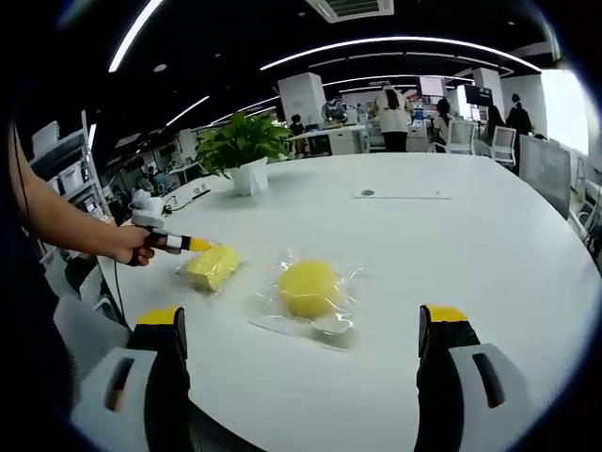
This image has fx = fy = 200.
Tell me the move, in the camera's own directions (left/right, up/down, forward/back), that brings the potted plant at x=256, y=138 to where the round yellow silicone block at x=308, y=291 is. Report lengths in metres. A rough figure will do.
right by 0.18m / down by 0.39m / back by 0.43m
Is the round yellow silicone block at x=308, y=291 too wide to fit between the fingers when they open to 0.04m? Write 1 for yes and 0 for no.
1
